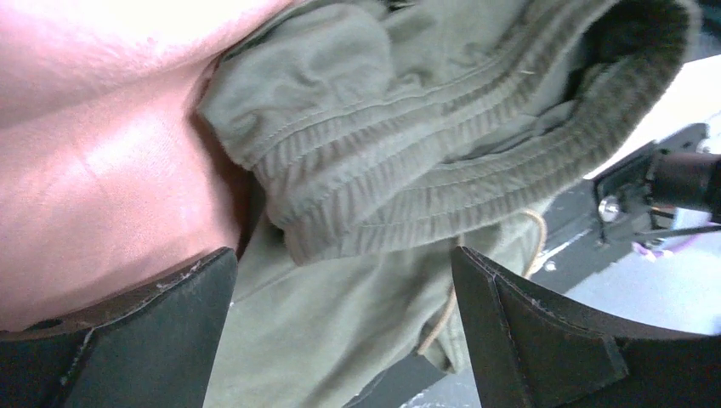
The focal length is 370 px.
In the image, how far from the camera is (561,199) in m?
0.383

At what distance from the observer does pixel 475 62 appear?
0.280 m

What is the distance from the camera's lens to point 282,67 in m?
0.156

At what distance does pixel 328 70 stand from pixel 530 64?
159 mm

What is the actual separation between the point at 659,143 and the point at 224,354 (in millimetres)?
507

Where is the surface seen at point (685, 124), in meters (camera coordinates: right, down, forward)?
(0.387, -0.101, 0.438)

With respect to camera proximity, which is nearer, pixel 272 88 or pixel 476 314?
pixel 476 314

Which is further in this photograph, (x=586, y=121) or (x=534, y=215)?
(x=534, y=215)

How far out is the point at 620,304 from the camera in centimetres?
46.5

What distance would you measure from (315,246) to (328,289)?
108 millimetres

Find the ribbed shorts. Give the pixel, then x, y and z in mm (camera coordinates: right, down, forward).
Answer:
(408, 152), at (24, -31, 202)

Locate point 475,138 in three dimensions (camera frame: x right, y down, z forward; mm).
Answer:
(82, -51, 270)

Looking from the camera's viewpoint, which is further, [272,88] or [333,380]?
[333,380]

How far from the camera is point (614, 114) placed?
238 millimetres

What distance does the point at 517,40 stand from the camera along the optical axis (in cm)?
26.6

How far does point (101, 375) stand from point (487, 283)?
9.6cm

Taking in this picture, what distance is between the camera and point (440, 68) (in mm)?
253

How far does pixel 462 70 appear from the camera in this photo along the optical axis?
0.908 feet
